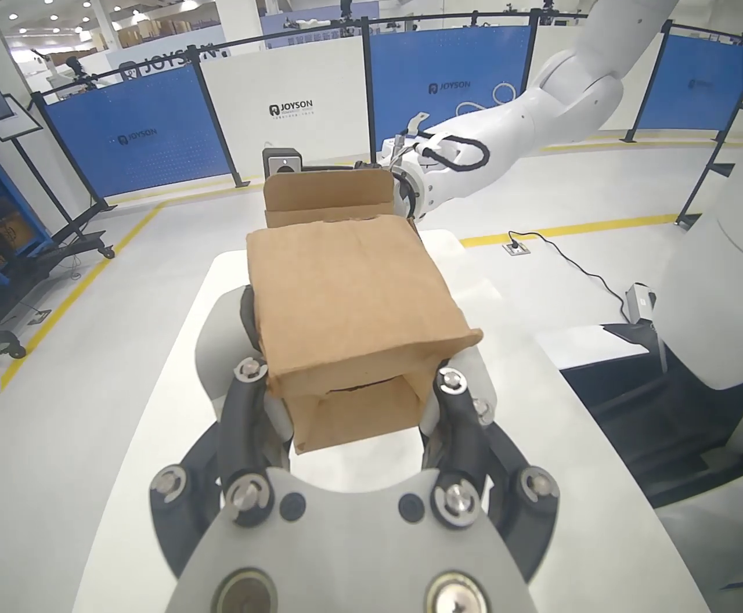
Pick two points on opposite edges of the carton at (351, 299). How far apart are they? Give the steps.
True size ≈ 7.0 cm
Edges: (256, 321), (442, 279)
Size in the image = √((442 - 256)² + (321 - 279)²) = 191 px
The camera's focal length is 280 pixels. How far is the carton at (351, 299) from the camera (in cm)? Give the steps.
Depth = focal length × true size / size in the image = 280 × 7.0 / 191 = 10.3 cm
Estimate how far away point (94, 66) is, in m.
2.421
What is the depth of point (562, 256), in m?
1.548
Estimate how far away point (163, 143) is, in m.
2.574
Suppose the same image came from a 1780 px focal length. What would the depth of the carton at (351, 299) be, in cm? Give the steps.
Depth = focal length × true size / size in the image = 1780 × 7.0 / 191 = 65.2 cm
